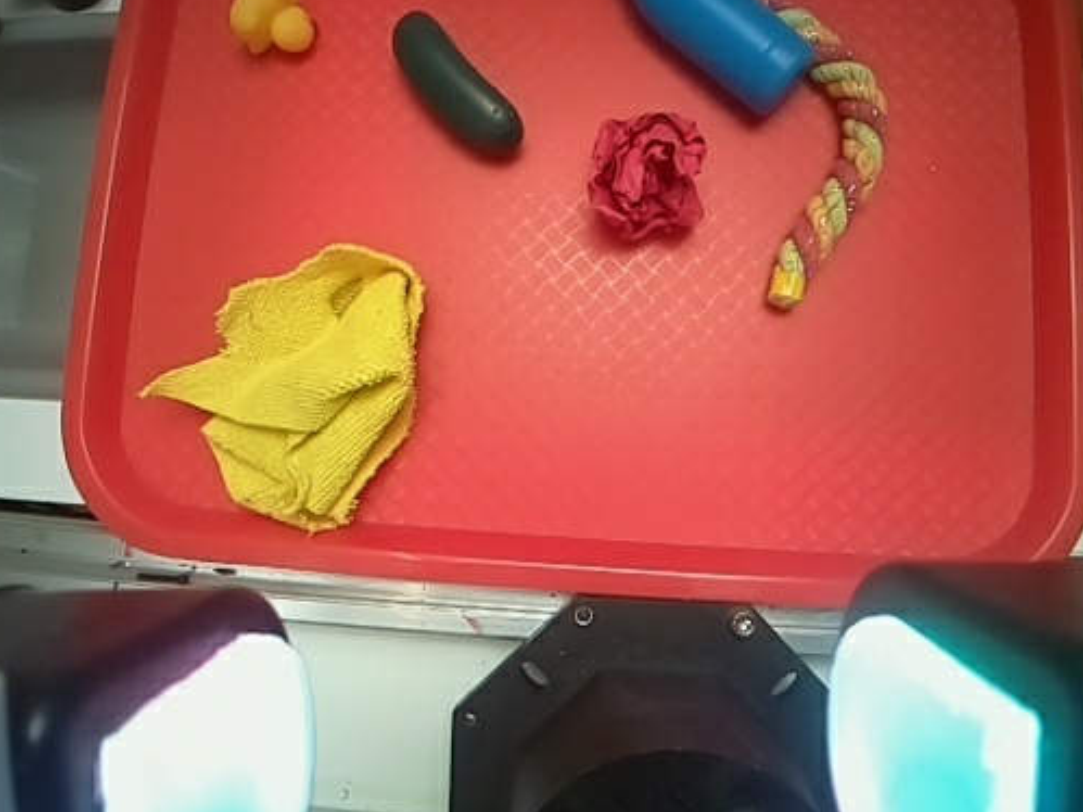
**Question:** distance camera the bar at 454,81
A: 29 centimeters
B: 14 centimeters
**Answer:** A

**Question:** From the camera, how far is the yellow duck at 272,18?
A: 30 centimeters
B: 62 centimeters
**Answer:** A

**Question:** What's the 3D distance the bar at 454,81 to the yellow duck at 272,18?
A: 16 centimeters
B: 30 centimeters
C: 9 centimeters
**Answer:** C

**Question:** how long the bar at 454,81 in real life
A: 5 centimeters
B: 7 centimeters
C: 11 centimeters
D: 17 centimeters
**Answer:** B

